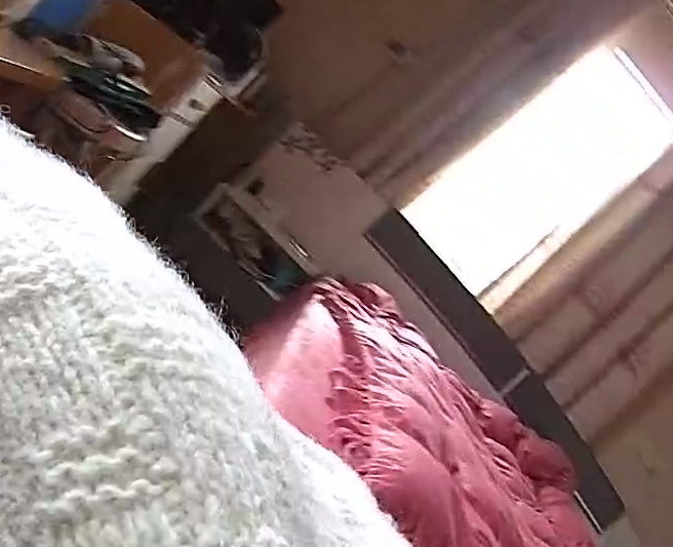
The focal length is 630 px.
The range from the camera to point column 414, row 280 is 291 centimeters.
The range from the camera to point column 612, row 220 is 290 centimeters.
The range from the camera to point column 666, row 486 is 299 centimeters.
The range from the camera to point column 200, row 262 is 269 centimeters.
